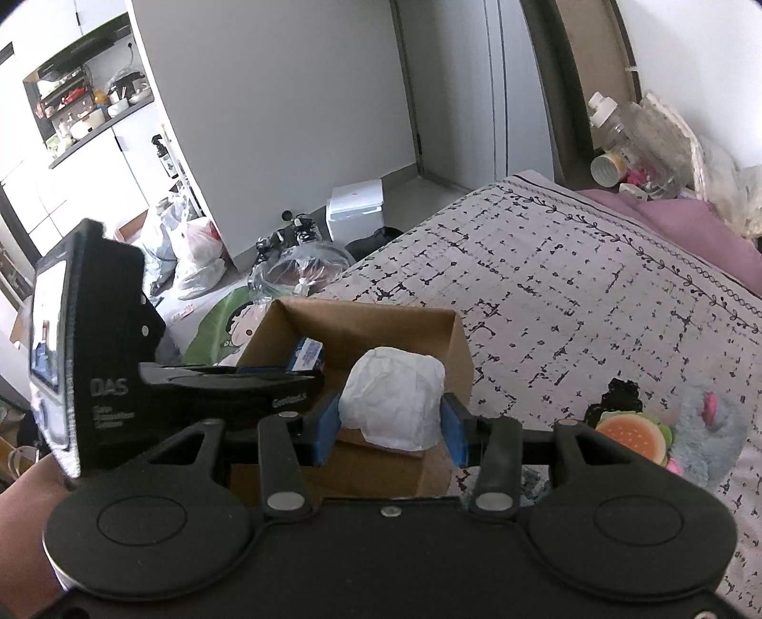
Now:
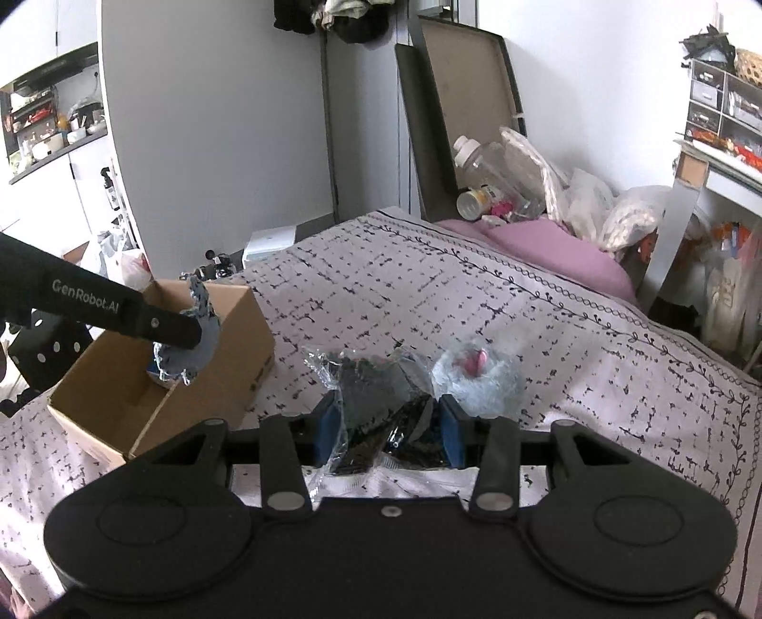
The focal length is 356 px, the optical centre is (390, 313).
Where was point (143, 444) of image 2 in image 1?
hidden
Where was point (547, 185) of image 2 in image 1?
[696, 161]
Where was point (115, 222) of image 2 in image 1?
[173, 189]
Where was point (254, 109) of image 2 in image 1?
[323, 58]
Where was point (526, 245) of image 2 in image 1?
[682, 230]
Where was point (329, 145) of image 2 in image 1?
[408, 92]
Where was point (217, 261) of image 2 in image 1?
[297, 222]
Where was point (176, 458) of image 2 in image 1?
on the gripper
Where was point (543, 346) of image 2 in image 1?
[730, 366]
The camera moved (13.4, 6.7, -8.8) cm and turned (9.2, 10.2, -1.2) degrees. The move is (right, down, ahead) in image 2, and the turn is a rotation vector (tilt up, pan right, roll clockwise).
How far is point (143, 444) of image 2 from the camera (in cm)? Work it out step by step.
Match in image 1: hidden, so can't triangulate
Estimated depth: about 18.8 cm
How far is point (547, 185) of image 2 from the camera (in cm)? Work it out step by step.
Match in image 1: (696, 161)
Lens distortion: too large to triangulate
Estimated depth: about 57.4 cm
